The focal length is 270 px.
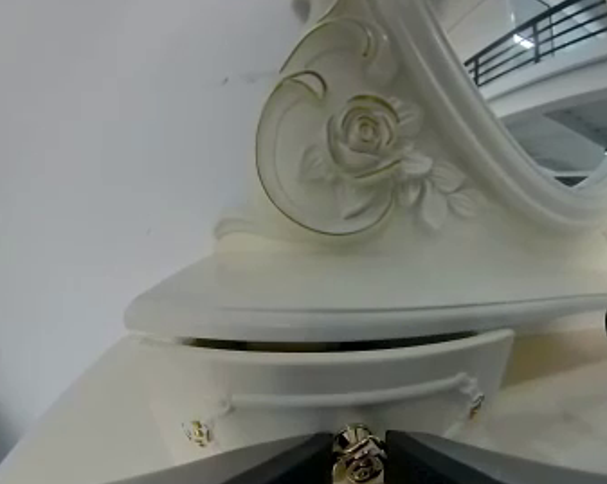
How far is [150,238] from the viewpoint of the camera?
263 mm

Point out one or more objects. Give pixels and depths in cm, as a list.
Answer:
- small curved drawer [328,387]: 9.5 cm
- gold rose knob [359,456]: 8.3 cm

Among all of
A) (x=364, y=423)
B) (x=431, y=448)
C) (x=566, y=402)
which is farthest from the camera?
(x=566, y=402)

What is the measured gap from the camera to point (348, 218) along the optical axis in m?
0.220

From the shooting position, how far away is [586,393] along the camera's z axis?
13.3 centimetres

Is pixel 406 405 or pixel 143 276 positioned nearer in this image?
pixel 406 405

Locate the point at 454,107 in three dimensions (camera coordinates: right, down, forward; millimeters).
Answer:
(121, -120, 201)

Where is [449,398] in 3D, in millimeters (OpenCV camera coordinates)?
(63, 69, 95)

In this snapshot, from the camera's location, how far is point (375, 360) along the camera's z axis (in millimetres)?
95

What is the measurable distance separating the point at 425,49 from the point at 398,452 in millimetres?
275

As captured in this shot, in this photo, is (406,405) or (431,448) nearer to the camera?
(431,448)

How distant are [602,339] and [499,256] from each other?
0.219 metres

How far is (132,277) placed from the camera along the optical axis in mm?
267

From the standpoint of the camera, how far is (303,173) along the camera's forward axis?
0.212 m

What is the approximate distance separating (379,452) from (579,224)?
338 millimetres

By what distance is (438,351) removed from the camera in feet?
0.320

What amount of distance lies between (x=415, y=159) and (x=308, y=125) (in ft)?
0.302

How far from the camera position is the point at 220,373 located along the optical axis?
98mm
